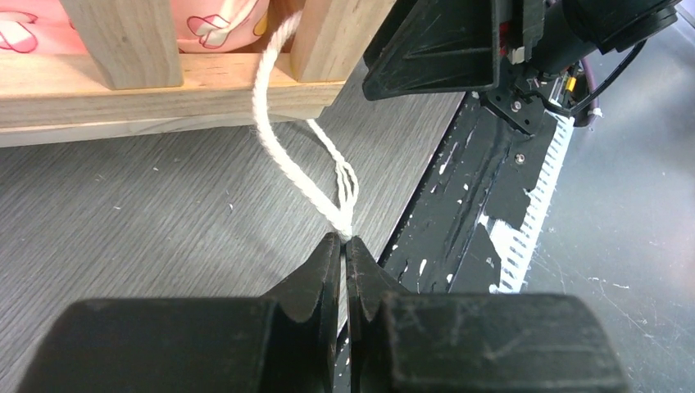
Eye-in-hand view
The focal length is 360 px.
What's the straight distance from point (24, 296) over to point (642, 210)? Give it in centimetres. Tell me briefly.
The actual distance between point (24, 296) and point (642, 210) is close to 56.5 cm.
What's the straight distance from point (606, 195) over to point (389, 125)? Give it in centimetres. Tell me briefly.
The actual distance between point (606, 195) and point (389, 125) is close to 26.8 cm.
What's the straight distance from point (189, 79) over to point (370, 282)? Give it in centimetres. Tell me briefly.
The actual distance between point (189, 79) and point (370, 282) is close to 10.8 cm.
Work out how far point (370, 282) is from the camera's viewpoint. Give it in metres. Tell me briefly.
The distance between the lens and point (370, 282) is 0.090 m.
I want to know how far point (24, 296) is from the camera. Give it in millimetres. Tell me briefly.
Measured from the camera, point (24, 296) is 203 mm away.
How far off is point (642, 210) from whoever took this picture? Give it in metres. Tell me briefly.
From the lens, point (642, 210) is about 0.403 m away.
